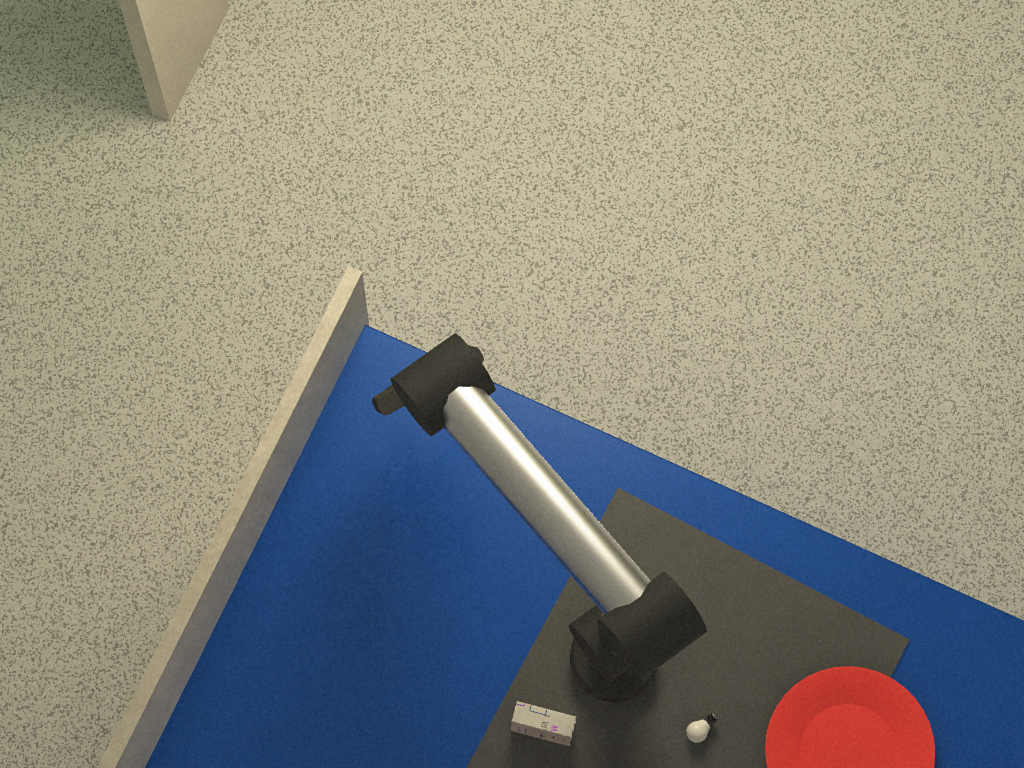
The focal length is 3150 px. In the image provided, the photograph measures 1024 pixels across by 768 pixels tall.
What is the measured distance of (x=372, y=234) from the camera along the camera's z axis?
4.97 metres

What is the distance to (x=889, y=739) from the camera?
13.483ft

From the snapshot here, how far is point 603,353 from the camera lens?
16.151ft

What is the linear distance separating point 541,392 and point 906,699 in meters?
1.00

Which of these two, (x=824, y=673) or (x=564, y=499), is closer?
(x=564, y=499)

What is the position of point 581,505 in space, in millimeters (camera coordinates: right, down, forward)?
(83, 145, 3758)

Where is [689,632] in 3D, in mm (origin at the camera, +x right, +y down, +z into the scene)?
(207, 290, 3686)

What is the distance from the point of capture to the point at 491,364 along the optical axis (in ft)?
16.13

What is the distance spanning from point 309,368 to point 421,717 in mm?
486

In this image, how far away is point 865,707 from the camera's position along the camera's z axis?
162.22 inches

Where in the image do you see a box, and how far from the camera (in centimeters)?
(543, 723), 403.8 centimeters

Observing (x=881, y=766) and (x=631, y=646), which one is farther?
(x=881, y=766)

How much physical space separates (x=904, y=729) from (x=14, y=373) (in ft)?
5.20

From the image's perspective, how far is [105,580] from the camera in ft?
15.82

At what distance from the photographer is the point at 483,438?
378.8 cm

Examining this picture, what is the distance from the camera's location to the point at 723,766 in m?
4.10

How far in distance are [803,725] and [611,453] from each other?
44.2 centimetres
